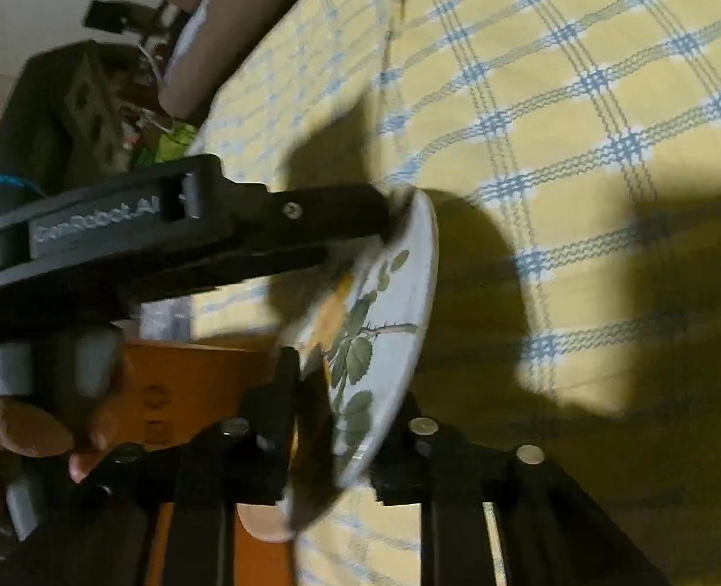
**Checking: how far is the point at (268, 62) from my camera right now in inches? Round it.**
11in.

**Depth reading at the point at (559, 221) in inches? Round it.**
4in.

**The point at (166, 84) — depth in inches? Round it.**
34in.

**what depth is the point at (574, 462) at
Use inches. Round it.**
4in.

